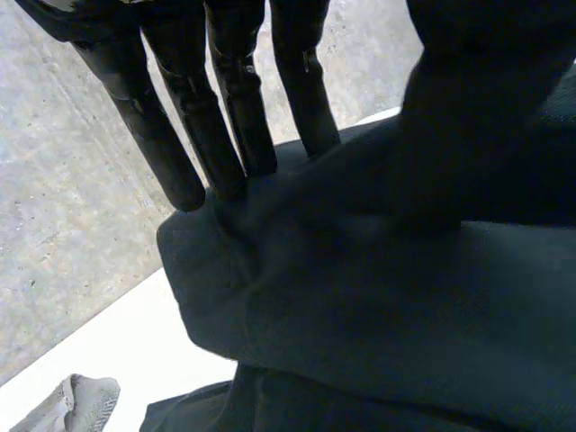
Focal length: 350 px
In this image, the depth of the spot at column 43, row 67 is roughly 538 millimeters.
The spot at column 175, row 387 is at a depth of 308 millimeters.
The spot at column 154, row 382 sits 329 millimeters from the camera.
